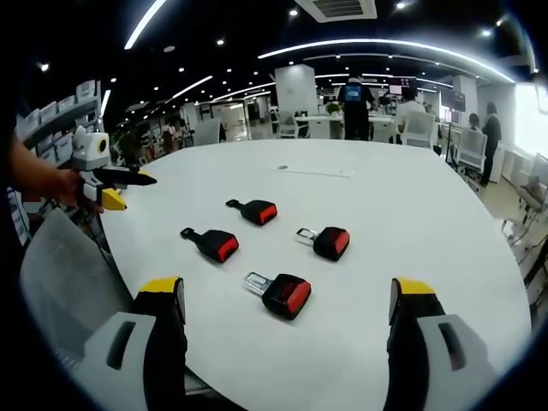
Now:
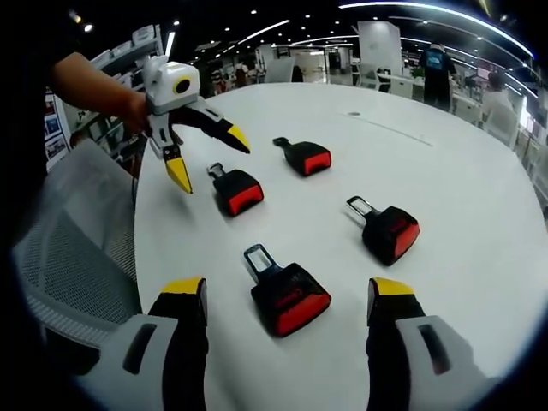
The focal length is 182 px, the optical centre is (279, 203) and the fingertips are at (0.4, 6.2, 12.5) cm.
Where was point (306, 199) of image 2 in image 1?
[268, 240]
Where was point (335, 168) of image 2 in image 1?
[280, 215]
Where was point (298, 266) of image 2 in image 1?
[283, 274]
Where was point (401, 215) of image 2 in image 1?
[334, 230]
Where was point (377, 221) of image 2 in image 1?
[319, 238]
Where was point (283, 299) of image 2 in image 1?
[283, 292]
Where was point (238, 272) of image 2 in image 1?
[242, 295]
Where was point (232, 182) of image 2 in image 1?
[212, 239]
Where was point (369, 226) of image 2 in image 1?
[316, 242]
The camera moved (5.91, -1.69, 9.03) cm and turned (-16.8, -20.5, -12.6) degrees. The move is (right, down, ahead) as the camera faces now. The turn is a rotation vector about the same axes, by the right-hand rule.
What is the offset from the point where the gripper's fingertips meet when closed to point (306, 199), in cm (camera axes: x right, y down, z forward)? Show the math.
Same point in image 1: (268, 240)
Lens distortion: small
Without the rotation = (268, 240) rotated by (16.8, 20.5, 12.6) degrees = (332, 190)
Shift in x = 332 - 306 = 26 px
Pixels from centre = 332 - 279 = 53 px
Depth = (focal length * move right - pixels from centre * move ahead) / shift = (182 * 5.91 - 53 * 9.03) / 26 = (1075.62 - 478.59) / 26 = 597.03 / 26 = 23.0 cm
Right of the camera = (x - centre x) * depth / focal length = (306 - 279) * 23.0 / 182 = 3.4 cm
Down from the camera = (y - centre y) * depth / focal length = (199 - 203) * 23.0 / 182 = -0.5 cm
Offset = (right, down, depth) - fingertips = (3.4, -0.5, 23.0) - (0.4, 6.2, 12.5) = (3.0, -6.7, 10.5) cm
Between the fingers? no
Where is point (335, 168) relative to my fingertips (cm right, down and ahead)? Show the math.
Same point in image 1: (280, 215)
Lens distortion: too large to triangulate
Depth ≈ 27.4 cm
Right of the camera ≈ 8.8 cm
Down from the camera ≈ -5.5 cm
Offset = (right, down, depth) - fingertips = (8.8, -5.5, 27.4) - (0.4, 6.2, 12.5) = (8.4, -11.7, 14.9) cm
Between the fingers? no
